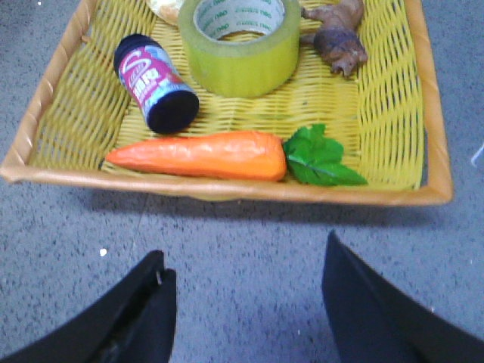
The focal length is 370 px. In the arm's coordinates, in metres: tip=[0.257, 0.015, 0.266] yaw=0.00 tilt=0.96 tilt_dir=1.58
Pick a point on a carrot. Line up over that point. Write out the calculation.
Carrot: at (232, 154)
Going straight down, the gripper lands at: (251, 357)
Error right in the picture ≈ -0.010 m
Error up in the picture ≈ 0.126 m
Picture right, in the arm's axes = (cos(yaw), sin(yaw)) = (cos(0.00), sin(0.00)) = (1.000, 0.000)
Picture up, in the arm's axes = (-sin(yaw), cos(yaw)) = (0.000, 1.000)
Move = error right × picture right + error up × picture up = -0.010 × (1.000, 0.000) + 0.126 × (0.000, 1.000) = (-0.010, 0.126) m
New position = tip + move = (0.257, 0.015) + (-0.010, 0.126) = (0.247, 0.141) m
Distance to move = √((-0.010)² + 0.126²) = 0.126 m
Already lined up (within 0.02 m)? 0.126 ≥ 0.02, so no
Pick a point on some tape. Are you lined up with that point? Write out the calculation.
Tape: at (249, 68)
Going straight down, the gripper lands at: (251, 357)
Error right in the picture ≈ 0.004 m
Error up in the picture ≈ 0.214 m
Picture right, in the arm's axes = (cos(yaw), sin(yaw)) = (cos(0.00), sin(0.00)) = (1.000, 0.000)
Picture up, in the arm's axes = (-sin(yaw), cos(yaw)) = (0.000, 1.000)
Move = error right × picture right + error up × picture up = 0.004 × (1.000, 0.000) + 0.214 × (0.000, 1.000) = (0.004, 0.214) m
New position = tip + move = (0.257, 0.015) + (0.004, 0.214) = (0.261, 0.229) m
Distance to move = √(0.004² + 0.214²) = 0.214 m
Lined up (within 0.02 m)? 0.214 ≥ 0.02, so no
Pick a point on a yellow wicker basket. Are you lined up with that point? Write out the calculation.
Yellow wicker basket: at (382, 113)
Going straight down, the gripper lands at: (251, 357)
Error right in the picture ≈ 0.113 m
Error up in the picture ≈ 0.175 m
Picture right, in the arm's axes = (cos(yaw), sin(yaw)) = (cos(0.00), sin(0.00)) = (1.000, 0.000)
Picture up, in the arm's axes = (-sin(yaw), cos(yaw)) = (0.000, 1.000)
Move = error right × picture right + error up × picture up = 0.113 × (1.000, 0.000) + 0.175 × (0.000, 1.000) = (0.113, 0.175) m
New position = tip + move = (0.257, 0.015) + (0.113, 0.175) = (0.370, 0.190) m
Distance to move = √(0.113² + 0.175²) = 0.208 m
Lined up (within 0.02 m)? 0.208 ≥ 0.02, so no
